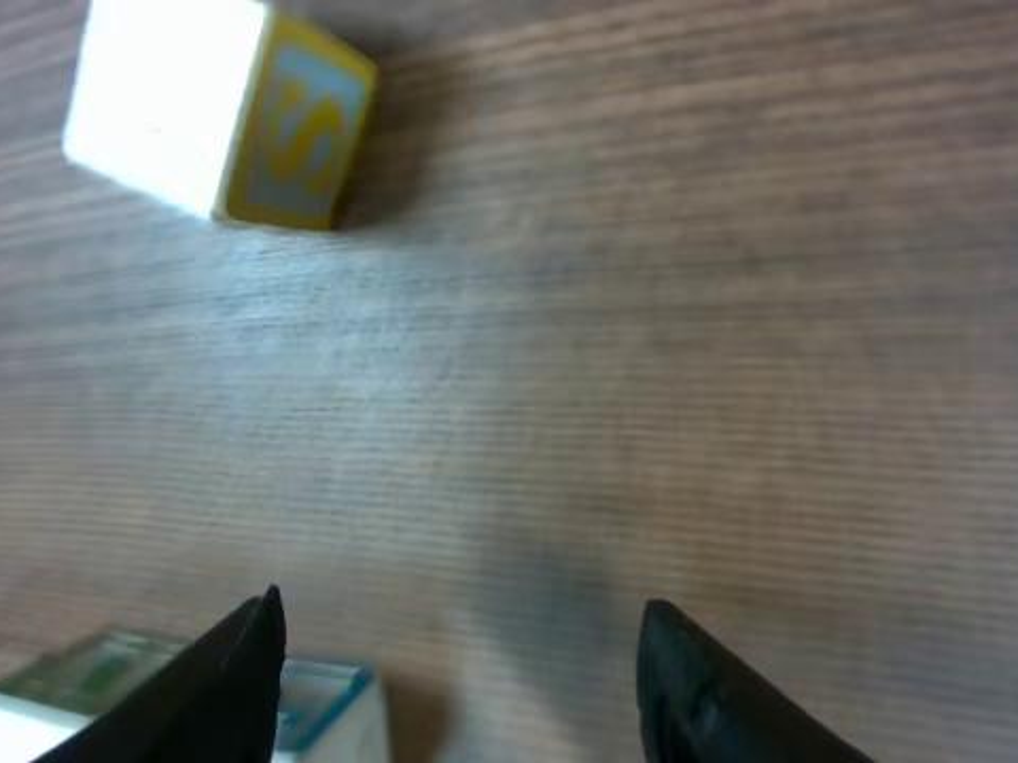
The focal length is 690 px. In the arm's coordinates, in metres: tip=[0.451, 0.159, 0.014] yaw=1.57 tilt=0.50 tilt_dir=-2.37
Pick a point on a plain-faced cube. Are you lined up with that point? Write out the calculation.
Plain-faced cube: at (223, 94)
Spot straight below the gripper: (509, 576)
Offset right in the picture ≈ -0.031 m
Offset up in the picture ≈ 0.073 m
Picture right, in the arm's axes = (cos(yaw), sin(yaw)) = (cos(1.57), sin(1.57)) = (0.001, 1.000)
Picture up, in the arm's axes = (-sin(yaw), cos(yaw)) = (-1.000, 0.001)
Move = offset right × picture right + offset up × picture up = -0.031 × (0.001, 1.000) + 0.073 × (-1.000, 0.001) = (-0.073, -0.031) m
New position = tip + move = (0.451, 0.159) + (-0.073, -0.031) = (0.378, 0.128) m
Distance to move = √((-0.073)² + (-0.031)²) = 0.079 m
Lined up (within 0.02 m)? 0.079 ≥ 0.02, so no
